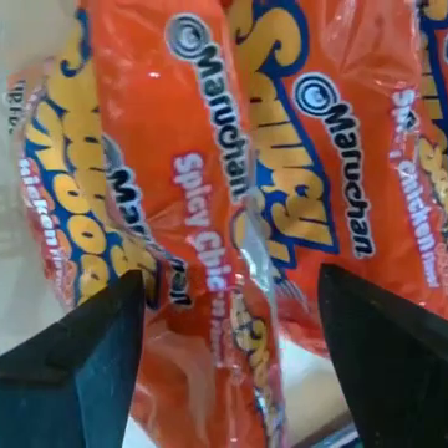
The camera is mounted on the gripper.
Q: To keep the orange-backed packet @ <208, 403> from colliding with the orange Maruchan packet @ <357, 204>, which sideways direction in the image should it not be moved, right or left?
A: right
Q: If this photo were printed on thin paper and held up to a light, would the orange-backed packet @ <208, 403> look to the right or left of the orange Maruchan packet @ <357, 204> when seen from the front?
A: left
Q: Taking the top-left corner as the origin, which would have the maximum y pixel coordinate, the orange-backed packet @ <208, 403> or the orange Maruchan packet @ <357, 204>?
A: the orange-backed packet
